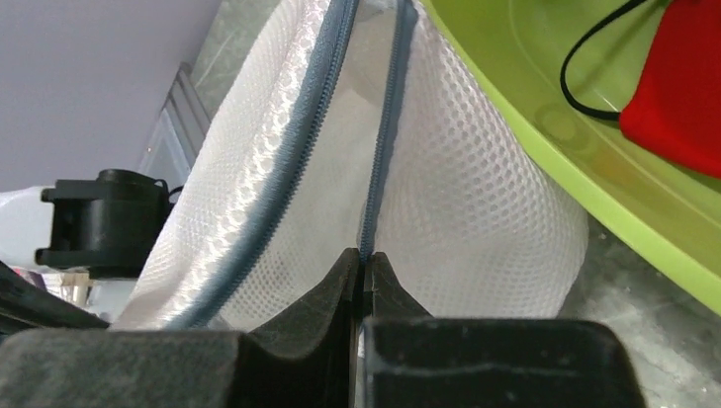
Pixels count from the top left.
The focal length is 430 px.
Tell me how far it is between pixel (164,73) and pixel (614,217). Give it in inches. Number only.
24.4
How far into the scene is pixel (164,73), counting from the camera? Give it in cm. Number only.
60.7
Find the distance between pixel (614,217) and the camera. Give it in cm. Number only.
12.9
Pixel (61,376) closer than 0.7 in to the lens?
No.
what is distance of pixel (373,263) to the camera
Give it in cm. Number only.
12.4
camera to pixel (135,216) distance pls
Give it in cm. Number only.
34.7
